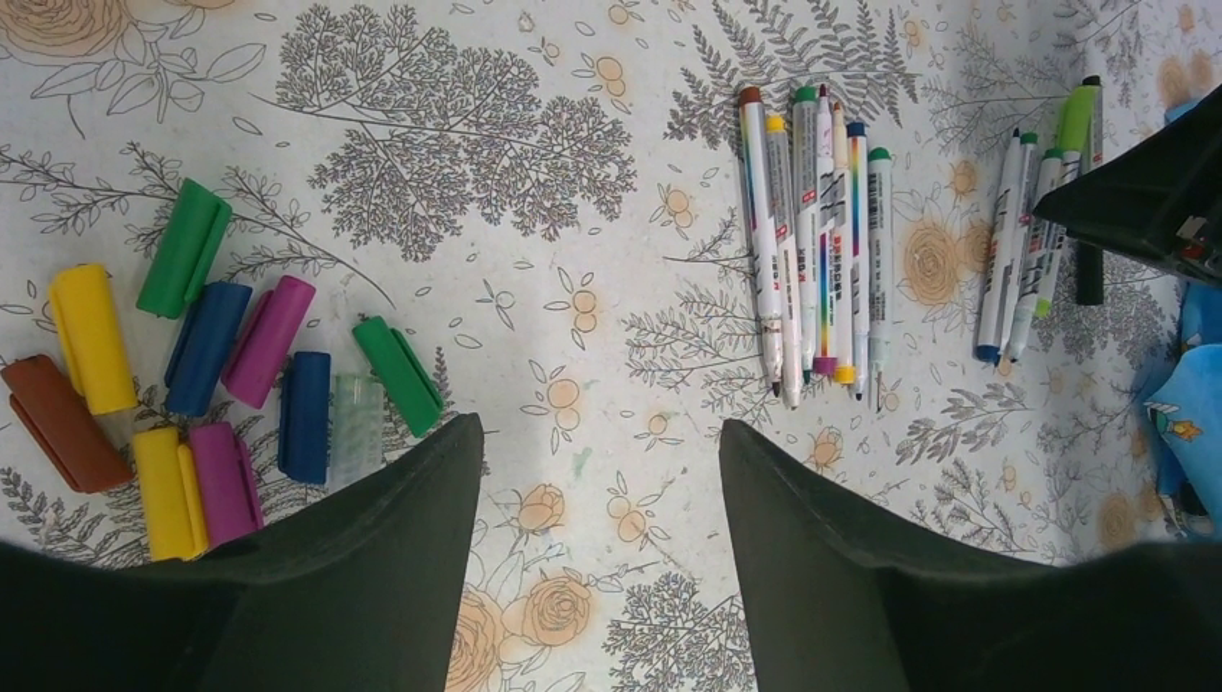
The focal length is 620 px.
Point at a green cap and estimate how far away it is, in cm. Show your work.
Position in the image: (201, 212)
Edges: (161, 316), (209, 192)
Size in the image = sqrt((209 - 161)^2 + (316 - 192)^2) = 133 px
Real size ≈ 3.9 cm
Distance = focal length * real size / size in the image = 620 * 3.9 / 133 = 18.2 cm
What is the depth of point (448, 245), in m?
0.22
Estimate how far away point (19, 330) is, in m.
0.17
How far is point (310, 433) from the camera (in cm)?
19.3
